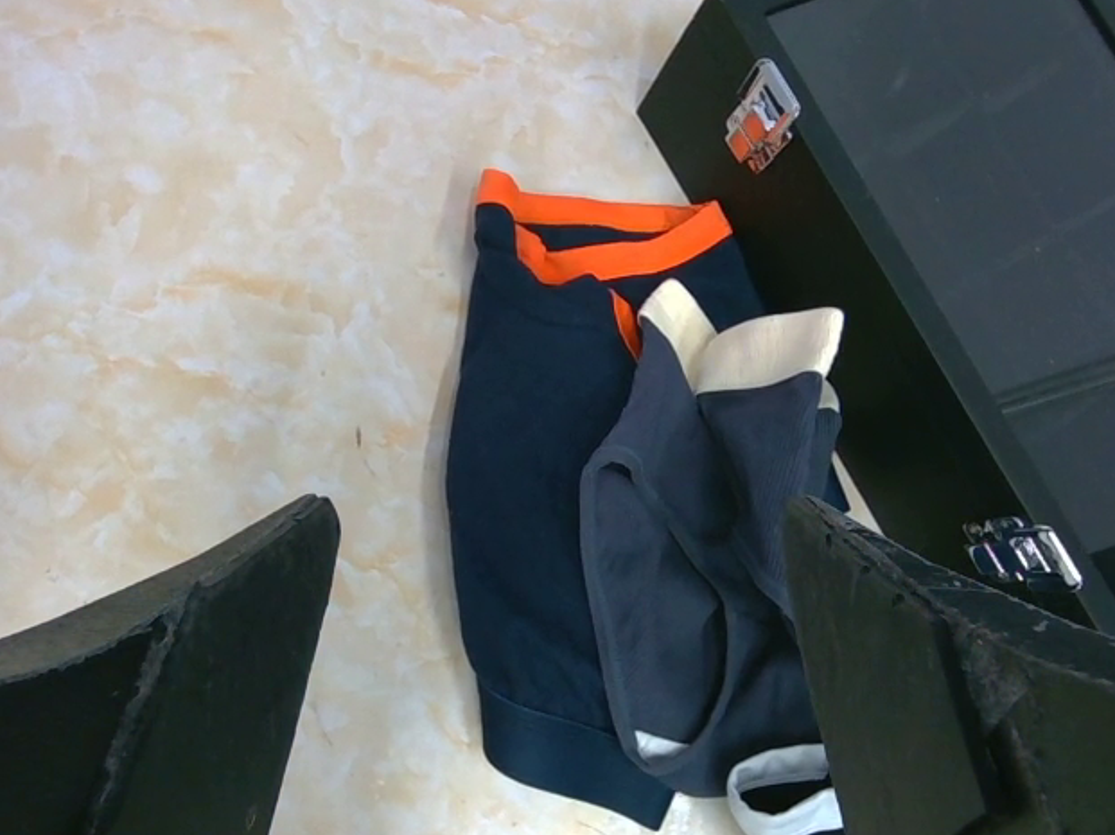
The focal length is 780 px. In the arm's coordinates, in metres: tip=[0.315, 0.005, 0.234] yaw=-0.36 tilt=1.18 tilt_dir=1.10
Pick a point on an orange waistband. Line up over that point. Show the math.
Orange waistband: pixel (692, 227)
Spot straight below the gripper: (430, 592)
Offset right in the image ~ 0.128 m
Offset up in the image ~ 0.190 m
Image right, in the arm's axes = (cos(yaw), sin(yaw)) = (cos(-0.36), sin(-0.36)) = (0.936, -0.352)
Image up, in the arm's axes = (-sin(yaw), cos(yaw)) = (0.352, 0.936)
Move = offset right * image right + offset up * image up = 0.128 * (0.936, -0.352) + 0.190 * (0.352, 0.936) = (0.187, 0.133) m
New position = tip + move = (0.315, 0.005) + (0.187, 0.133) = (0.502, 0.138) m
Length of the move = sqrt(0.187**2 + 0.133**2) = 0.229 m
Already lined up (within 0.02 m)? 0.229 >= 0.02, so no
